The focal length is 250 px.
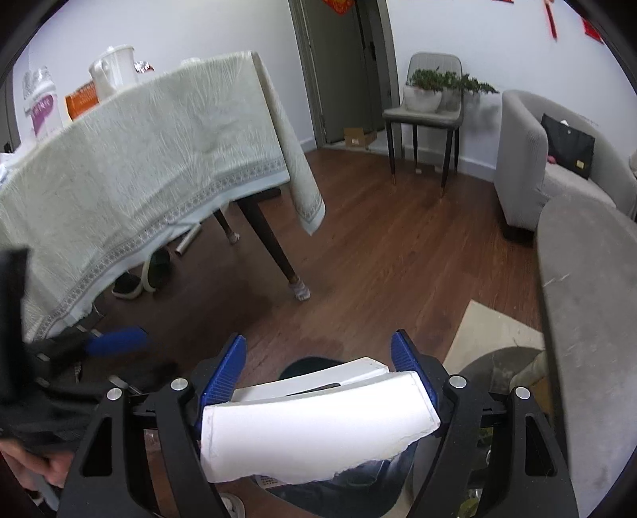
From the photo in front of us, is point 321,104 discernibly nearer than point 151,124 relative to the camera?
No

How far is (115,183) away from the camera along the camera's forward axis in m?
0.26

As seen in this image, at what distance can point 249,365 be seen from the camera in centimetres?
66.2

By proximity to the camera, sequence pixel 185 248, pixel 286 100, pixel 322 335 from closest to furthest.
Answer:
1. pixel 322 335
2. pixel 185 248
3. pixel 286 100

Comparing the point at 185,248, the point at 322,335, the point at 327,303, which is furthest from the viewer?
the point at 185,248

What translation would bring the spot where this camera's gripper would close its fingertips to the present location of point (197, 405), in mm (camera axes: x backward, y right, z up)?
(64, -41, -9)

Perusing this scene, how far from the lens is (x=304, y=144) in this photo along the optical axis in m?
2.03

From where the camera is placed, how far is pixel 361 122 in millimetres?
2196

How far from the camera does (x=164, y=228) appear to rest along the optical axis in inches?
13.96

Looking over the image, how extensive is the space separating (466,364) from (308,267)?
0.64 m

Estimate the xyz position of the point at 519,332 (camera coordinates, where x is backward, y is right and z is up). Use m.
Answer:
(-0.552, 0.631, -0.198)

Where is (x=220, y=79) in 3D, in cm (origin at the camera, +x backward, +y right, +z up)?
(-30.2, -16.8, 32.7)

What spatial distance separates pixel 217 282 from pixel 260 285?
0.21 metres

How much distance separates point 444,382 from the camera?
0.07 meters

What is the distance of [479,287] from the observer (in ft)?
2.34

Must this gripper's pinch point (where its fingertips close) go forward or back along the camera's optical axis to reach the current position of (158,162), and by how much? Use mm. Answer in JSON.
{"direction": "forward", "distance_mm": 173}

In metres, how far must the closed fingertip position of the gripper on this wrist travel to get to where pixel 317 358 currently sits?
0.24

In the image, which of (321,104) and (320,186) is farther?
(321,104)

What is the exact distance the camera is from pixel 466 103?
104.7 centimetres

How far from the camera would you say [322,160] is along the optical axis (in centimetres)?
179.6

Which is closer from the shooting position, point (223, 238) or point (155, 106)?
point (155, 106)

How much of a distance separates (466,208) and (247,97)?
44.72 inches

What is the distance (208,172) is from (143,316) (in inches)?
33.52

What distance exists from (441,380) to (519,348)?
22.12 inches

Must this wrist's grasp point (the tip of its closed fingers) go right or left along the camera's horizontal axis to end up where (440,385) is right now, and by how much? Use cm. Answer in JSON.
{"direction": "right", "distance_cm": 4.2}

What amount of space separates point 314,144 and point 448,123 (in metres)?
1.47

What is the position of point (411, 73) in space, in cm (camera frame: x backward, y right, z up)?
(-107.5, 58.0, 121.2)
